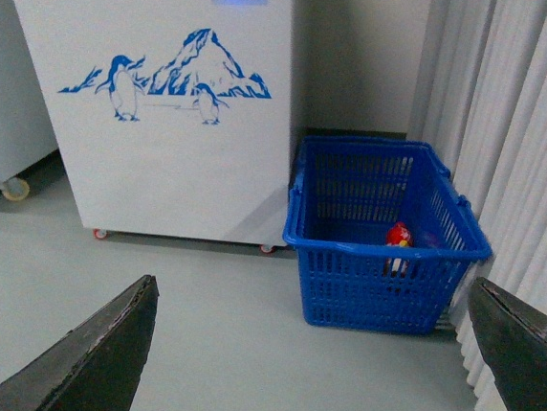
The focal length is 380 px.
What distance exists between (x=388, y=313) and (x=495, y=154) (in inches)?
13.54

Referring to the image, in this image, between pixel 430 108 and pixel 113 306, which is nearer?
pixel 113 306

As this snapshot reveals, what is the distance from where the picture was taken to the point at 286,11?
2.125ft

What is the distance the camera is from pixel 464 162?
2.330 feet

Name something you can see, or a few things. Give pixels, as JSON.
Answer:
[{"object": "drink", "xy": [398, 239]}, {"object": "blue basket", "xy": [373, 258]}]

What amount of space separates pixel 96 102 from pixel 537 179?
2.585ft

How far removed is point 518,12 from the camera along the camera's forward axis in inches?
20.48

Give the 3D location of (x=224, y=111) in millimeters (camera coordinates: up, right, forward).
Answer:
(186, -97, 755)

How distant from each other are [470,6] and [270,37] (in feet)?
1.223

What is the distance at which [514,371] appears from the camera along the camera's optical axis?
0.273 ft

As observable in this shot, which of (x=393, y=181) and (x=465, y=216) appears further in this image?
(x=393, y=181)

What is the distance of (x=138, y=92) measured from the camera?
2.479 feet

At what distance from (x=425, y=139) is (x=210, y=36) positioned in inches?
22.09

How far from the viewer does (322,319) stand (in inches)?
30.08

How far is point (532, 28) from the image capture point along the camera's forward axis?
1.614 ft

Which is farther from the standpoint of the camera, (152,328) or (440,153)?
(440,153)

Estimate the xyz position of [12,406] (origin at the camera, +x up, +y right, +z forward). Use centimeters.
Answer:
(-3.2, -4.1, 6.1)

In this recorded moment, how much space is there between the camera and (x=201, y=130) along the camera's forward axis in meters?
0.782
